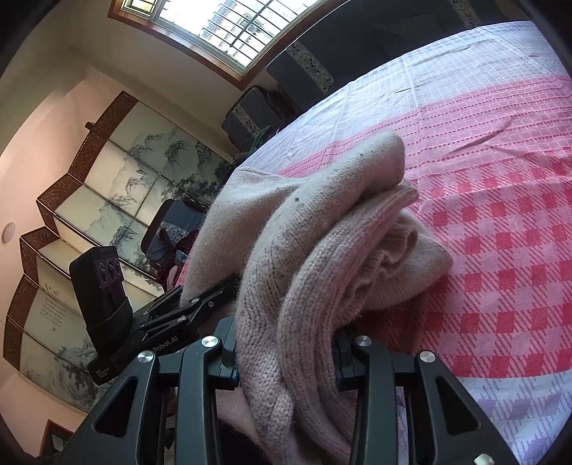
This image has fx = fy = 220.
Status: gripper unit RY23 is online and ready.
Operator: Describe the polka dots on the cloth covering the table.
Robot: It's checked, not polka-dotted.
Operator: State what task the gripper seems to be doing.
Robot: It seems to be picking up or folding a soft knitted item on a table.
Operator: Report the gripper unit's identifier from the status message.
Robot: The gripper unit's identifier is RY23.
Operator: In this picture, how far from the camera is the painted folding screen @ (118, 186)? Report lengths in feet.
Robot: 5.2
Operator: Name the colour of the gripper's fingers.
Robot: The gripper's fingers are black.
